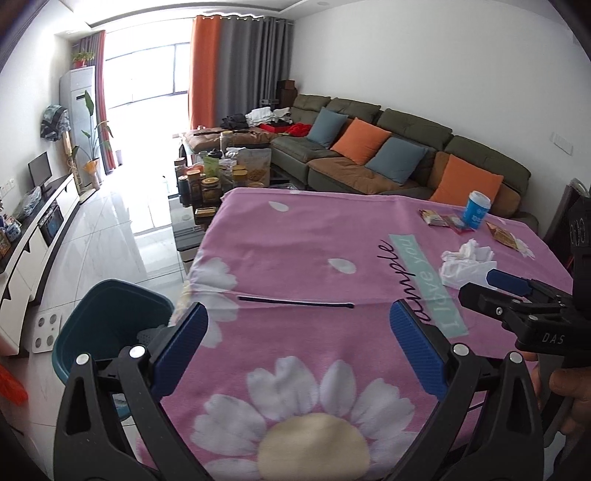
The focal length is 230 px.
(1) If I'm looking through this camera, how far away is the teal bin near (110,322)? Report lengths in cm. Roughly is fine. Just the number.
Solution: 26
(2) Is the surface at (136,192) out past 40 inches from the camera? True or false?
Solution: True
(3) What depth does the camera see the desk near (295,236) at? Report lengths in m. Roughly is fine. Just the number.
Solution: 0.33
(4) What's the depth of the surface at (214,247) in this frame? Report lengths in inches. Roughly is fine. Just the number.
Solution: 11
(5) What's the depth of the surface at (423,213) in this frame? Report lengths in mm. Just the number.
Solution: 425
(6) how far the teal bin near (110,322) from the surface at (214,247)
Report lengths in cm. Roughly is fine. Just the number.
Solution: 24
